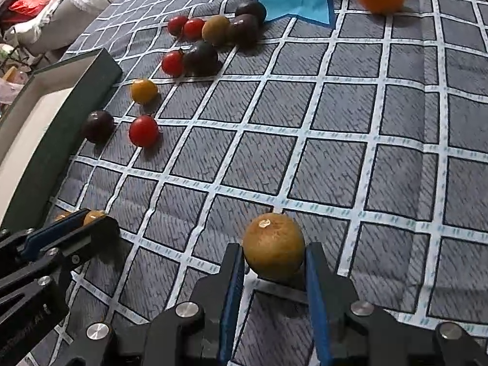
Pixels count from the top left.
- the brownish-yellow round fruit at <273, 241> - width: 2.5 cm
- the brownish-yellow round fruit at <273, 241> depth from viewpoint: 11.1 cm
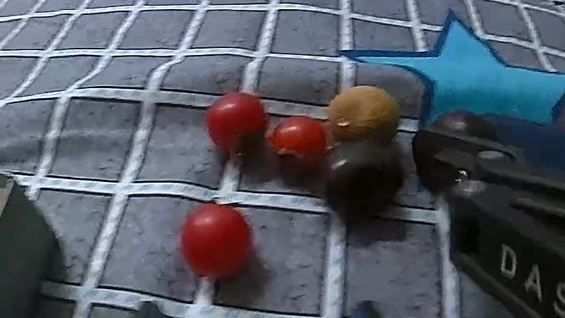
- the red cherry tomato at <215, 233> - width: 2.1 cm
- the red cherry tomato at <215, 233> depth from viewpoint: 12.6 cm
